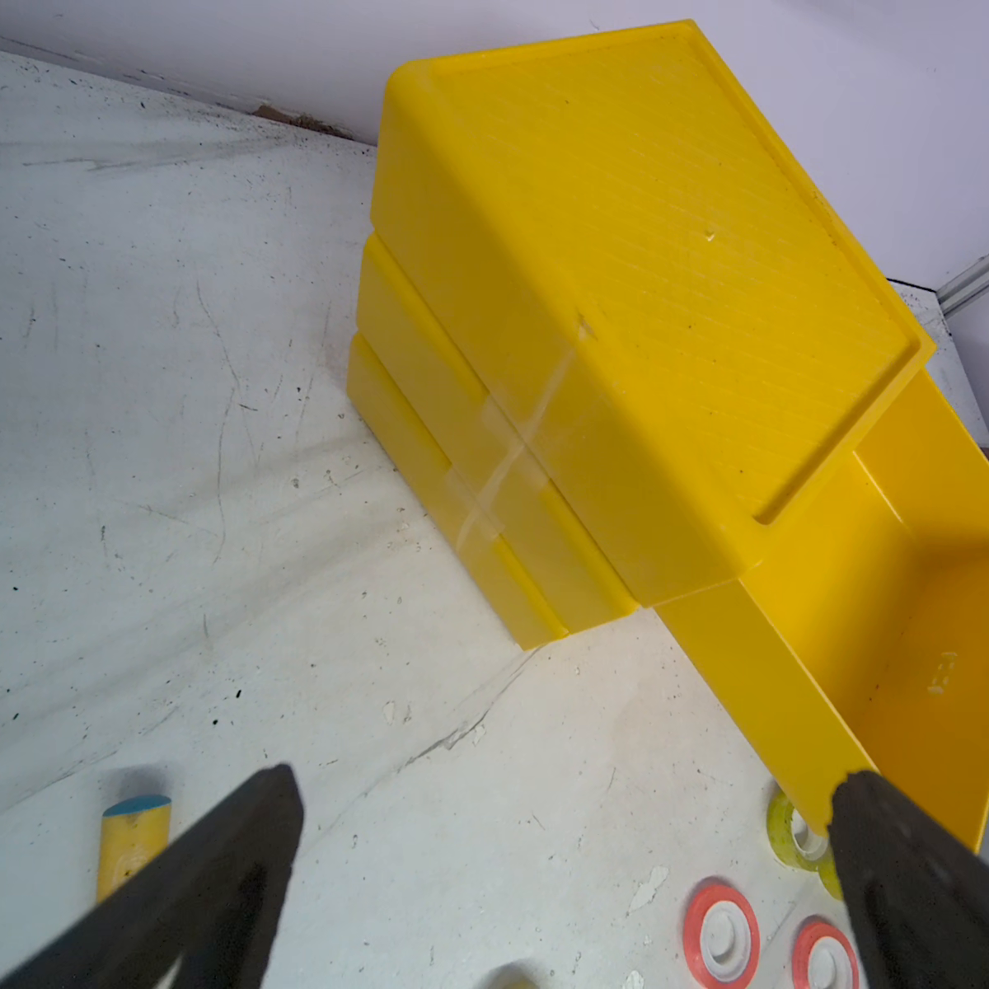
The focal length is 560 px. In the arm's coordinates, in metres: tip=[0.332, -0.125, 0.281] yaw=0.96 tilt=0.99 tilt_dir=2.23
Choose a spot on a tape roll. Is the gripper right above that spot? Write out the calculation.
Tape roll: at (720, 918)
Going straight down, the gripper lands at: (380, 789)
Gap right in the picture ≈ 0.226 m
Gap up in the picture ≈ -0.073 m
Picture right, in the arm's axes = (cos(yaw), sin(yaw)) = (cos(0.96), sin(0.96)) = (0.574, 0.819)
Picture up, in the arm's axes = (-sin(yaw), cos(yaw)) = (-0.819, 0.574)
Move = gap right × picture right + gap up × picture up = 0.226 × (0.574, 0.819) + (-0.073) × (-0.819, 0.574) = (0.190, 0.143) m
Goal = tip + move = (0.332, -0.125) + (0.190, 0.143) = (0.522, 0.018) m
Length of the move = √(0.190² + 0.143²) = 0.238 m
Lined up (within 0.02 m)? 0.238 ≥ 0.02, so no
